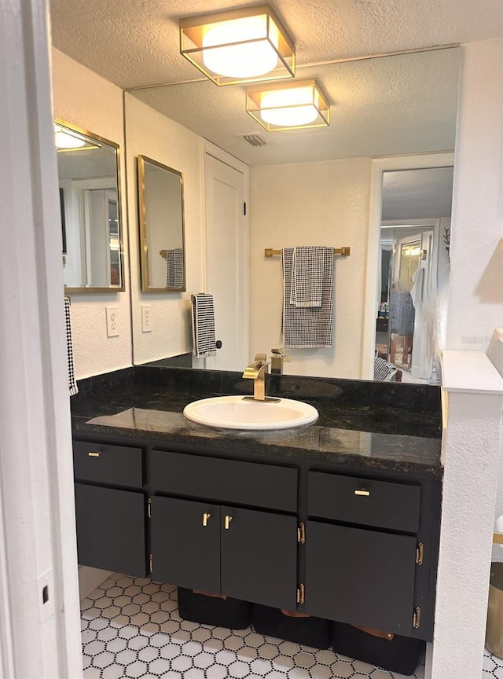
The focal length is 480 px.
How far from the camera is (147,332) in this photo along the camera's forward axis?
7.54 feet

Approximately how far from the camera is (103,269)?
206 cm

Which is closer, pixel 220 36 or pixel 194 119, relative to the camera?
pixel 220 36

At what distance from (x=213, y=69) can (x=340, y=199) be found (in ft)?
2.24

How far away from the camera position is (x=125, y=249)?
218 cm

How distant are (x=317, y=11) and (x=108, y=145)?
3.38 ft

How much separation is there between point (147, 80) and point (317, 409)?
156 cm

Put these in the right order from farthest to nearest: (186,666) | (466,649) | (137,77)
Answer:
(137,77) > (186,666) > (466,649)

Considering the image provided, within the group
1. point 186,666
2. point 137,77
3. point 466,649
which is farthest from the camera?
point 137,77

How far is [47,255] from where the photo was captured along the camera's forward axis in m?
0.54

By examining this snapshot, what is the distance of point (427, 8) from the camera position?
146 cm

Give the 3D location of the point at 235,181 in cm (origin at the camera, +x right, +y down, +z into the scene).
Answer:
(-7, -70, 212)

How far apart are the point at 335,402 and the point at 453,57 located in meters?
1.35

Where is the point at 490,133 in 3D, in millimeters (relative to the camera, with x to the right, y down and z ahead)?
(838, -725, 1681)

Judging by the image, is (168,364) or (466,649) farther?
(168,364)

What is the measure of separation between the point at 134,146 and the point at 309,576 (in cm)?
191

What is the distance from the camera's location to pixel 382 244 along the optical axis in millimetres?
1901

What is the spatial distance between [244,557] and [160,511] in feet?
1.10

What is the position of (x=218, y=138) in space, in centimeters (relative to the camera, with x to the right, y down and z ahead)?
(-15, -88, 211)

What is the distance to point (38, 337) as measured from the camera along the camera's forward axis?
54cm

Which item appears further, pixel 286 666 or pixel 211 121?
pixel 211 121

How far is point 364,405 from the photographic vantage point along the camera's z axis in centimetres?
197

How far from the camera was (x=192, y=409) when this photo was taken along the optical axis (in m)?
1.83
